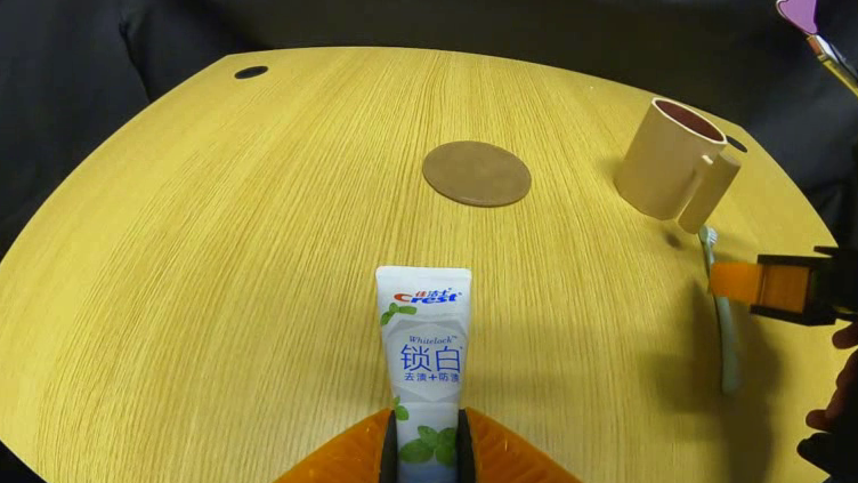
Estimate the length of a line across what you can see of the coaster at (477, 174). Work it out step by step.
True span ≈ 8.7 cm
Edge pixels: (422, 163), (530, 185)
Apparent span = sqrt((530 - 422)^2 + (185 - 163)^2) = 110 px
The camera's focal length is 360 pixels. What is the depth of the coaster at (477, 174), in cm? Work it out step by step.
Distance = focal length * true span / apparent span = 360 * 8.7 / 110 = 28.5 cm
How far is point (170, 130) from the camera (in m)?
0.300
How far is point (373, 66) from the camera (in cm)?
41.4
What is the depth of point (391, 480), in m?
0.093
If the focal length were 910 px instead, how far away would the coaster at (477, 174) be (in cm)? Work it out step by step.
Distance = focal length * true span / apparent span = 910 * 8.7 / 110 = 72.0 cm
